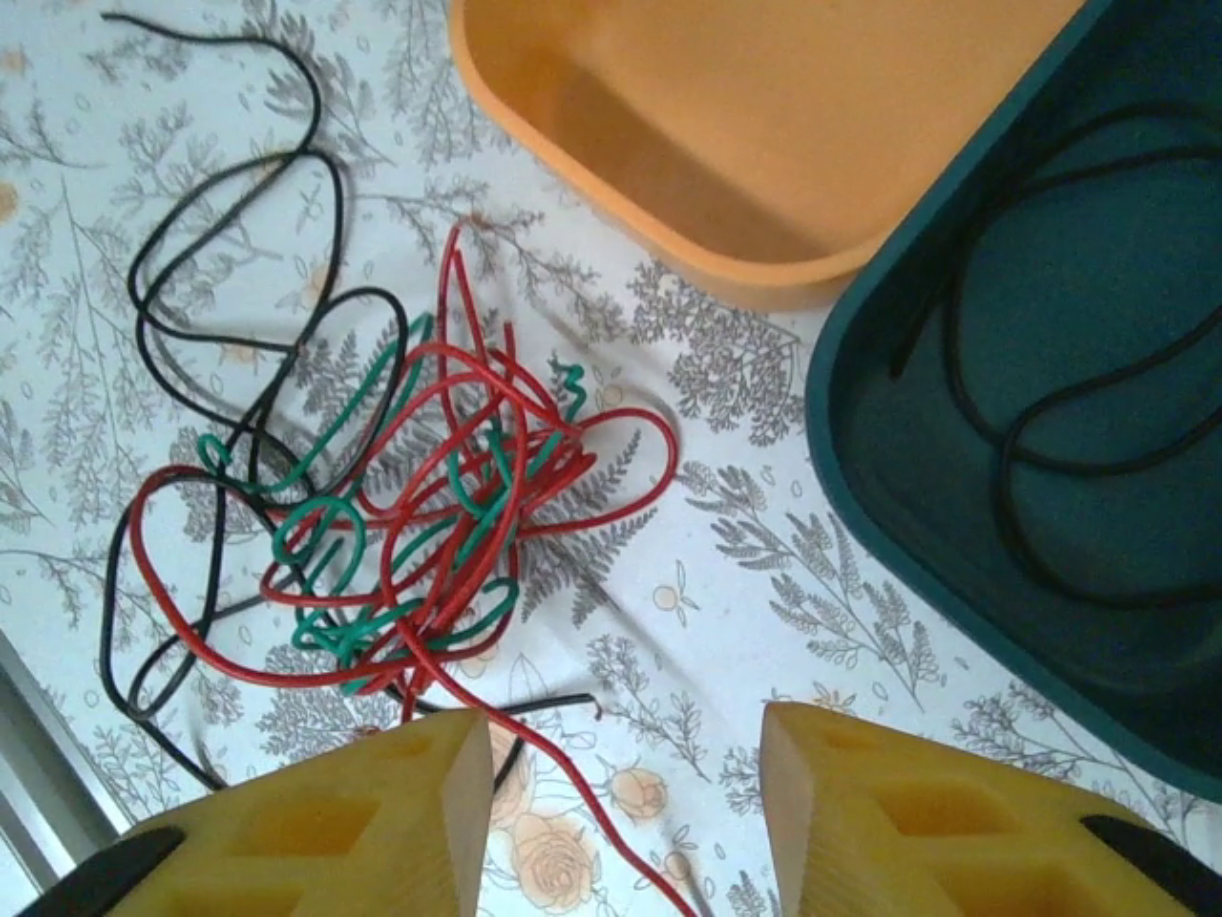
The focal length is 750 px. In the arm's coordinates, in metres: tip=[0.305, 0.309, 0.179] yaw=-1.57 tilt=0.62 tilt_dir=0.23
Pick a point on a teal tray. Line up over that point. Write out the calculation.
Teal tray: at (862, 423)
Spot straight below the gripper: (696, 642)
Gap right in the image ≈ 0.057 m
Gap up in the image ≈ 0.071 m
Image right, in the arm's axes = (cos(yaw), sin(yaw)) = (cos(-1.57), sin(-1.57)) = (0.001, -1.000)
Image up, in the arm's axes = (-sin(yaw), cos(yaw)) = (1.000, 0.001)
Move = gap right * image right + gap up * image up = 0.057 * (0.001, -1.000) + 0.071 * (1.000, 0.001) = (0.071, -0.057) m
New position = tip + move = (0.305, 0.309) + (0.071, -0.057) = (0.376, 0.252) m
Distance to move = sqrt(0.071^2 + (-0.057)^2) = 0.091 m
Lined up already (within 0.02 m)? 0.091 >= 0.02, so no
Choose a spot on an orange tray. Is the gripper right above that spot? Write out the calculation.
Orange tray: at (764, 115)
Spot straight below the gripper: (696, 642)
Gap right in the image ≈ 0.031 m
Gap up in the image ≈ 0.185 m
Image right, in the arm's axes = (cos(yaw), sin(yaw)) = (cos(-1.57), sin(-1.57)) = (0.001, -1.000)
Image up, in the arm's axes = (-sin(yaw), cos(yaw)) = (1.000, 0.001)
Move = gap right * image right + gap up * image up = 0.031 * (0.001, -1.000) + 0.185 * (1.000, 0.001) = (0.185, -0.031) m
New position = tip + move = (0.305, 0.309) + (0.185, -0.031) = (0.490, 0.278) m
Distance to move = sqrt(0.185^2 + (-0.031)^2) = 0.188 m
Lined up (within 0.02 m)? 0.188 >= 0.02, so no
